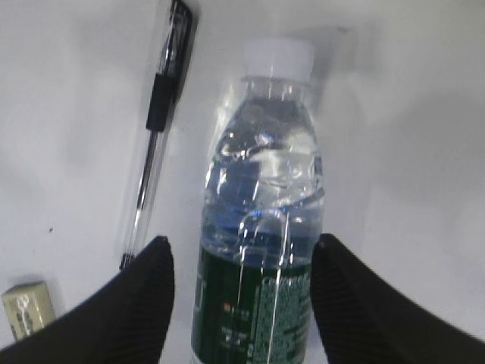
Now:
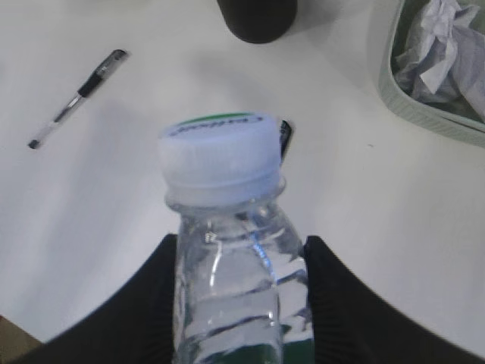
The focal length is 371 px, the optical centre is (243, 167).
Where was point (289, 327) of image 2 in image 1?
moved
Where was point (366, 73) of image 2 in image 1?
out of view
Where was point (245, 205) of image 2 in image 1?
moved
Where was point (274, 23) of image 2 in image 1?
out of view
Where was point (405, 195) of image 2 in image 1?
[403, 118]
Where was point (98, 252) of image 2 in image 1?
out of view
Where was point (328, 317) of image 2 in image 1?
on the gripper
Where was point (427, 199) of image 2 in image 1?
[440, 120]
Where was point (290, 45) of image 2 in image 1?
out of view
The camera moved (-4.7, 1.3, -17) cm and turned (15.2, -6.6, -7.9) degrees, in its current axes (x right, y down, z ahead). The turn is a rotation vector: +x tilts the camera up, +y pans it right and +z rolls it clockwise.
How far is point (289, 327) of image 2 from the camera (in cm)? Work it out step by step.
Match in image 1: it moved, so can't triangulate
Depth by eye: about 9.0 cm
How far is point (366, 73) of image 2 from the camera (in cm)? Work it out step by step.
Match in image 1: out of view, so can't triangulate
Depth by eye: about 37.3 cm
